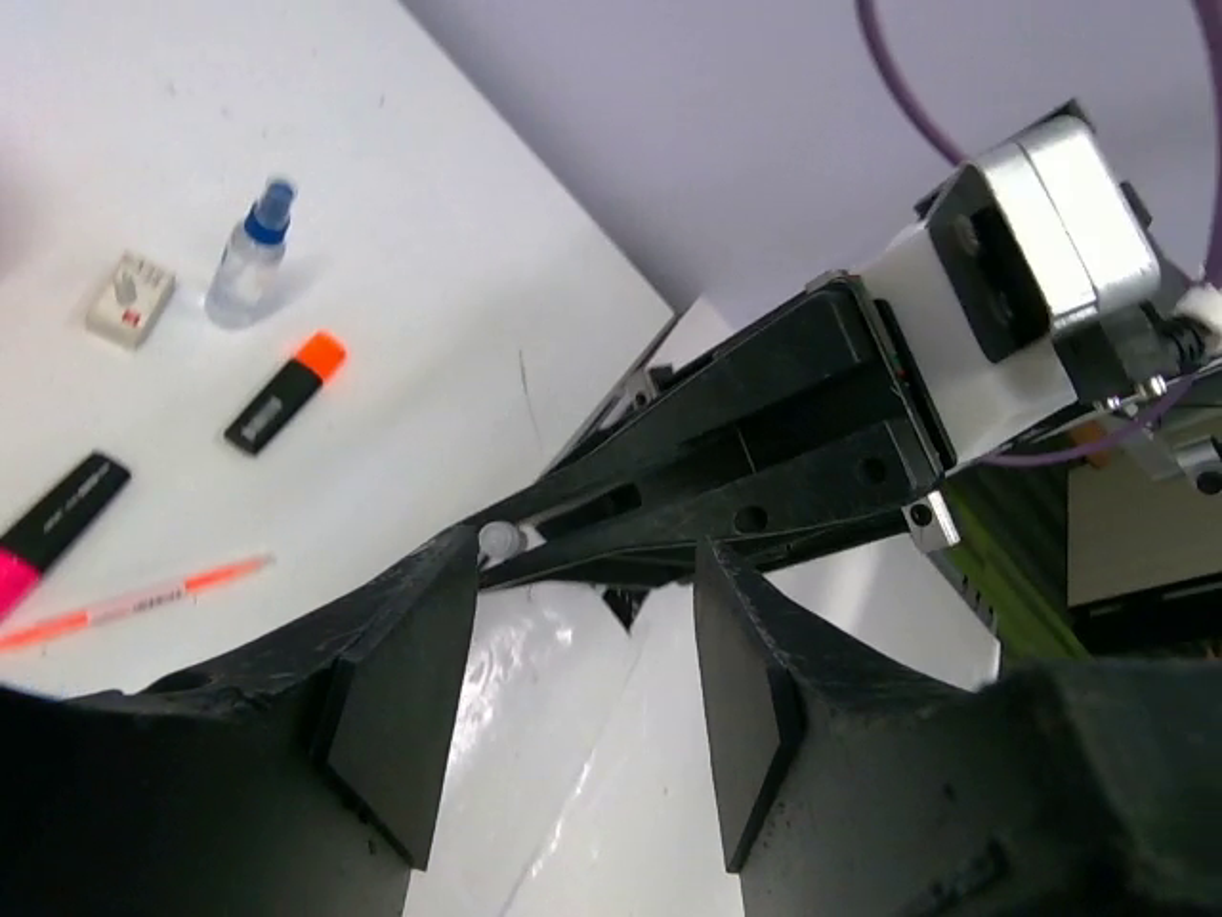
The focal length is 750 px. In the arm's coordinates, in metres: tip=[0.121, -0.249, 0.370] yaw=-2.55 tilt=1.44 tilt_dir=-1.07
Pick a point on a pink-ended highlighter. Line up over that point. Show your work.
Pink-ended highlighter: at (44, 533)
Spot straight below the gripper: (198, 761)
Error right in the image ≈ -0.104 m
Error up in the image ≈ 0.099 m
Image right, in the arm's axes = (cos(yaw), sin(yaw)) = (cos(-2.55), sin(-2.55)) = (-0.830, -0.558)
Image up, in the arm's axes = (-sin(yaw), cos(yaw)) = (0.558, -0.830)
Move = error right · image right + error up · image up = -0.104 · (-0.830, -0.558) + 0.099 · (0.558, -0.830) = (0.142, -0.024) m
New position = tip + move = (0.121, -0.249) + (0.142, -0.024) = (0.263, -0.273) m
Length of the move = √(0.142² + (-0.024)²) = 0.144 m
Lined up before the move (within 0.02 m)? 0.144 ≥ 0.02, so no
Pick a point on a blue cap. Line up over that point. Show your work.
Blue cap: at (264, 224)
Spot straight below the gripper: (198, 761)
Error right in the image ≈ -0.059 m (measured in the arm's xy plane; from this camera angle, the point appears right of the landing spot)
Error up in the image ≈ 0.272 m
Image right, in the arm's axes = (cos(yaw), sin(yaw)) = (cos(-2.55), sin(-2.55)) = (-0.830, -0.558)
Image up, in the arm's axes = (-sin(yaw), cos(yaw)) = (0.558, -0.830)
Move = error right · image right + error up · image up = -0.059 · (-0.830, -0.558) + 0.272 · (0.558, -0.830) = (0.201, -0.193) m
New position = tip + move = (0.121, -0.249) + (0.201, -0.193) = (0.322, -0.442) m
Length of the move = √(0.201² + (-0.193)²) = 0.279 m
Lined up before the move (within 0.02 m)? 0.279 ≥ 0.02, so no
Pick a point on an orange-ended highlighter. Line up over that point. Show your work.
Orange-ended highlighter: at (319, 354)
Spot straight below the gripper: (198, 761)
Error right in the image ≈ 0.003 m
Error up in the image ≈ 0.265 m
Image right, in the arm's axes = (cos(yaw), sin(yaw)) = (cos(-2.55), sin(-2.55)) = (-0.830, -0.558)
Image up, in the arm's axes = (-sin(yaw), cos(yaw)) = (0.558, -0.830)
Move = error right · image right + error up · image up = 0.003 · (-0.830, -0.558) + 0.265 · (0.558, -0.830) = (0.145, -0.222) m
New position = tip + move = (0.121, -0.249) + (0.145, -0.222) = (0.266, -0.471) m
Length of the move = √(0.145² + (-0.222)²) = 0.265 m
Lined up before the move (within 0.02 m)? 0.265 ≥ 0.02, so no
